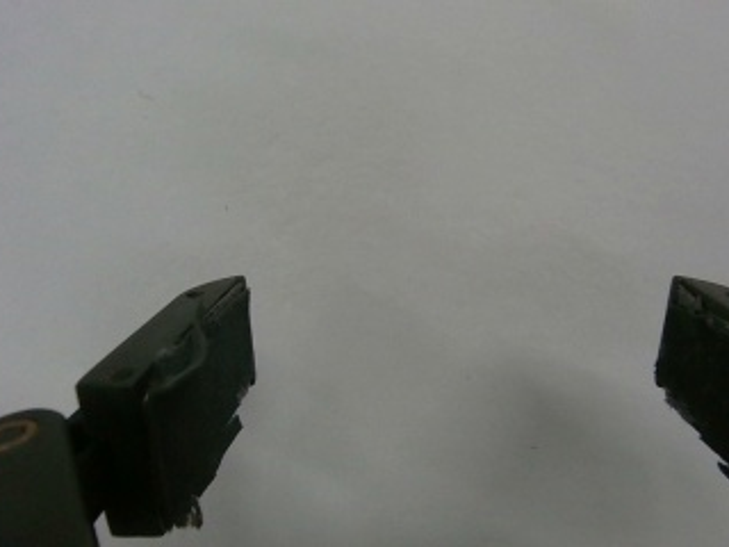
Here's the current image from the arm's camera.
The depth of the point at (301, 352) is 122mm.
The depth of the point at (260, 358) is 121mm.
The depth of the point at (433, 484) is 114mm.
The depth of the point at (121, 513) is 68mm.
